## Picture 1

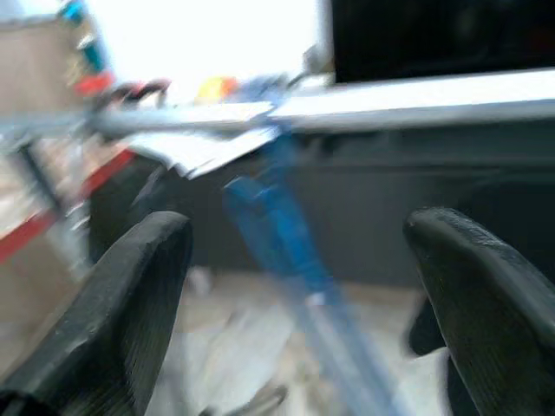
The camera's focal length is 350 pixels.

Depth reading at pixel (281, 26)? About 36.2 in
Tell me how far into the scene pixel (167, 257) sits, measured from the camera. About 3.1 in
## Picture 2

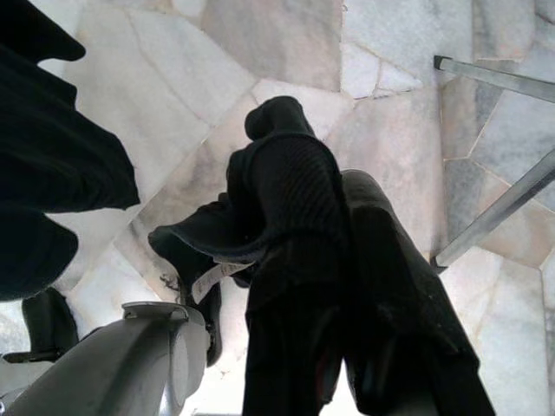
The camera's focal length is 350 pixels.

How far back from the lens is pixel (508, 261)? About 26.5 in
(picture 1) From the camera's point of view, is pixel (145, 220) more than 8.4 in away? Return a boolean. False
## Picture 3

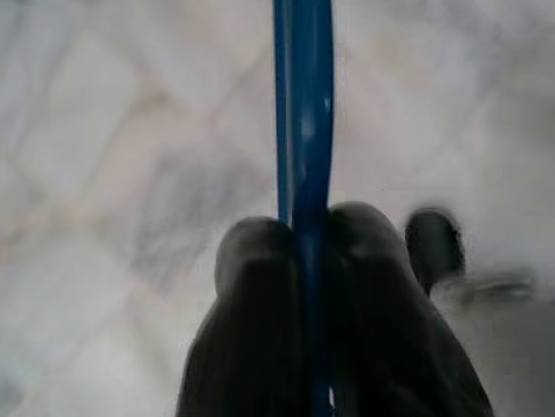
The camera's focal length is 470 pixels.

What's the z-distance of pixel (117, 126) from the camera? About 28.4 in
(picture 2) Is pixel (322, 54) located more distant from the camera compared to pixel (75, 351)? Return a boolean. True
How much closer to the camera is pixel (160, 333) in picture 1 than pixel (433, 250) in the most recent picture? 20.3 in
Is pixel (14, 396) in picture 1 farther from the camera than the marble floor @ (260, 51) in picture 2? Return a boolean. False
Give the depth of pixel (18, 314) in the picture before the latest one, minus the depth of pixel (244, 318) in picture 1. -20.9 in
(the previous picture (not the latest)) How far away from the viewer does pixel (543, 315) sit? About 26.7 in
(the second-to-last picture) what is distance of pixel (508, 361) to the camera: About 26.4 in
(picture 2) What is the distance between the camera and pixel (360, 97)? About 26.2 in
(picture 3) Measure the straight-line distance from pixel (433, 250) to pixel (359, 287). About 22.0 in
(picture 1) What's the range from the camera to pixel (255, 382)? About 36.9 in
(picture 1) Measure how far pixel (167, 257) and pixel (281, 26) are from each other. About 38.3 in
